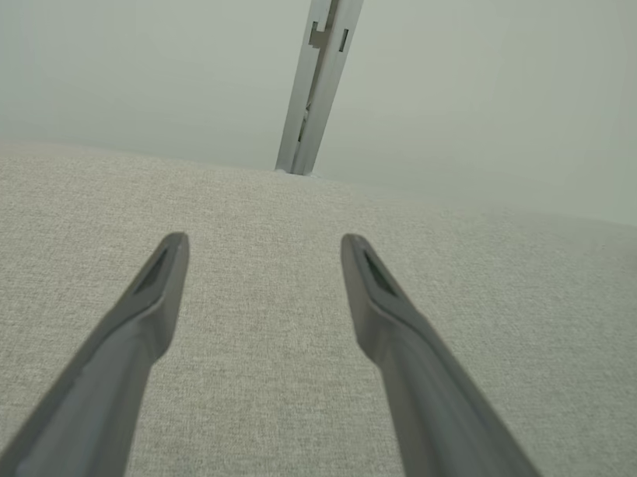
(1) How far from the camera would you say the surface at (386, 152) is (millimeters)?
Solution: 771 mm from the camera.
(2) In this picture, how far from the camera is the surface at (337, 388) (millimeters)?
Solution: It's about 213 mm away.
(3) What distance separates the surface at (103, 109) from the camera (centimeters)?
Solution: 58.6 cm, roughly.
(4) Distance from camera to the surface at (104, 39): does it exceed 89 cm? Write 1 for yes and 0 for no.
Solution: 0
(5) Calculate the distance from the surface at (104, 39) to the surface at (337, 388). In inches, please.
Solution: That's roughly 23.9 in.
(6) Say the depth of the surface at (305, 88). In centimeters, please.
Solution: I'd say 65.8 cm.
